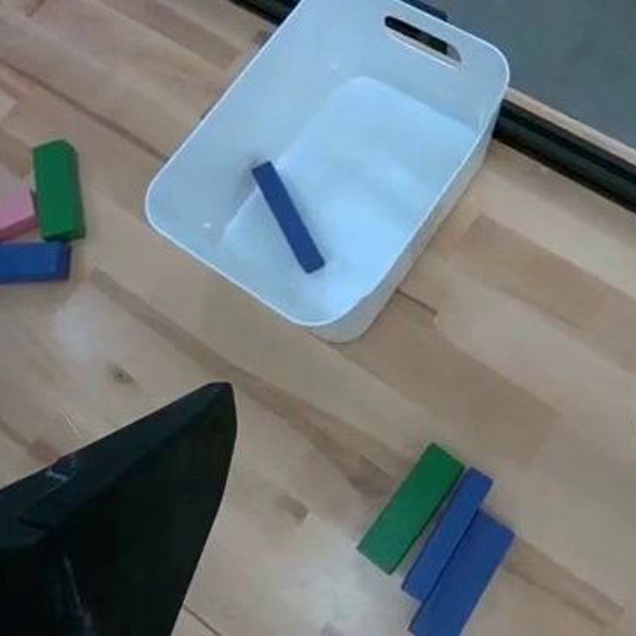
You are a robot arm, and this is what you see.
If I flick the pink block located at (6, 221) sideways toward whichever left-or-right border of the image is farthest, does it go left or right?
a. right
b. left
a.
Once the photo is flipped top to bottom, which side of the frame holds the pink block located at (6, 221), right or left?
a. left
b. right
a.
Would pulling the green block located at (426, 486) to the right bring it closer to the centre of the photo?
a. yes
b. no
b.
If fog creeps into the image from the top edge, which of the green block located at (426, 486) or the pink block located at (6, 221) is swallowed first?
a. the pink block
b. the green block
a.
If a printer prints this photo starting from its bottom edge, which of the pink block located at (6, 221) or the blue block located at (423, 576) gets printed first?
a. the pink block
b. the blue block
b.
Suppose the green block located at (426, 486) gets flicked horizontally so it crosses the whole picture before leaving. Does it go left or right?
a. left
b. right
a.
